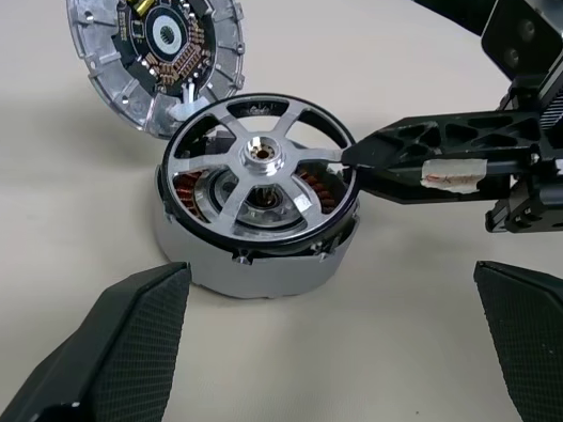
20 cm of clearance, enough for the motor housing? Answer: yes
Say how far the motor housing is from the spoked rotor. Measure in centimeters. Answer: About 4.3 cm apart.
depth of the spoked rotor
Measure in centimeters. Answer: Its depth is about 17.1 cm.
